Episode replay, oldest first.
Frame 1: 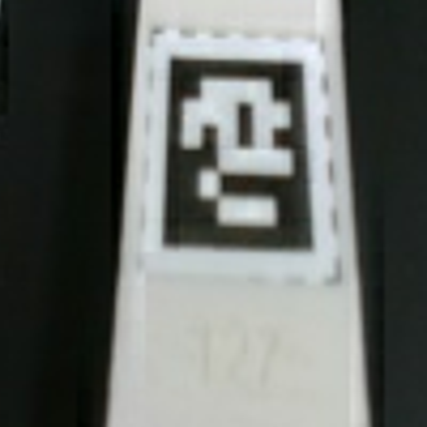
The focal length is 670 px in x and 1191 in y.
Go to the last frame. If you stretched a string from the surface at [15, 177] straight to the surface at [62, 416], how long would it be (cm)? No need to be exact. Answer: 3 cm
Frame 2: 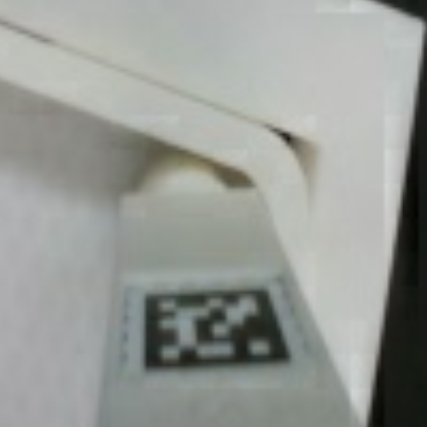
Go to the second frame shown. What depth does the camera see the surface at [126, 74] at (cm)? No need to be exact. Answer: 15 cm
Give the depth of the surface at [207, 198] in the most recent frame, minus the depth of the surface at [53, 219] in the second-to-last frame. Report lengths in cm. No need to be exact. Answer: 3 cm
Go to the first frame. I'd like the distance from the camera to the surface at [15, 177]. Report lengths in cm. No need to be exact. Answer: 13 cm
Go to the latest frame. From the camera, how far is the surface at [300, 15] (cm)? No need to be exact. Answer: 15 cm
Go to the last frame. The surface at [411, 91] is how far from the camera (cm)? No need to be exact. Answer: 16 cm
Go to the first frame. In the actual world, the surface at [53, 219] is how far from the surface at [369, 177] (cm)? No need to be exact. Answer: 6 cm
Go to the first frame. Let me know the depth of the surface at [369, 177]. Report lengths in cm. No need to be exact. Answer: 13 cm
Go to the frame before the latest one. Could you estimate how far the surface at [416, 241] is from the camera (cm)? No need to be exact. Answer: 13 cm
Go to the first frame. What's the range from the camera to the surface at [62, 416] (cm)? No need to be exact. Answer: 11 cm
